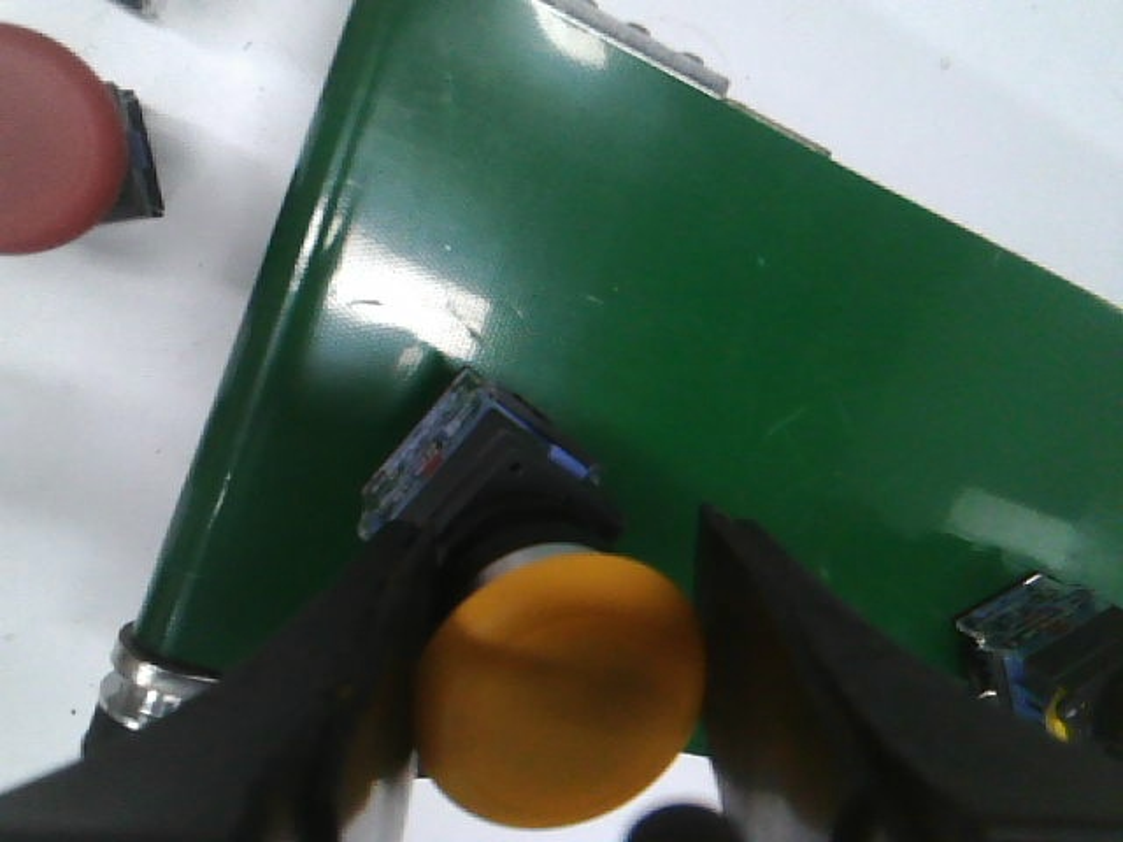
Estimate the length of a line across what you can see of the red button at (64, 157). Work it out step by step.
Real size ≈ 3.3 cm
Edge pixels: (64, 48), (64, 242)
Apparent size = 242 − 48 = 194 px
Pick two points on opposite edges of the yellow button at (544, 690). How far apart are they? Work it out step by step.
Real size ≈ 3.8 cm
Edge pixels: (416, 690), (702, 690)
Apparent size = 702 − 416 = 286 px
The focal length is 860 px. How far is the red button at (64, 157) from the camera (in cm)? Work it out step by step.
Depth = focal length × real size ÷ apparent size = 860 × 3.3 ÷ 194 = 14.6 cm
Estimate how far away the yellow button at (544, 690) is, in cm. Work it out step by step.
Depth = focal length × real size ÷ apparent size = 860 × 3.8 ÷ 286 = 11.4 cm
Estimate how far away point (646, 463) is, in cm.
20.1
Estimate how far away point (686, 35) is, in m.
0.26
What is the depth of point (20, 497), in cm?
22.1
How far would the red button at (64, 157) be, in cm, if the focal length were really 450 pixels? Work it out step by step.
Depth = focal length × real size ÷ apparent size = 450 × 3.3 ÷ 194 = 7.7 cm
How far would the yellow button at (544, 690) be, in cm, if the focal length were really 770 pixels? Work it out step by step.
Depth = focal length × real size ÷ apparent size = 770 × 3.8 ÷ 286 = 10.2 cm
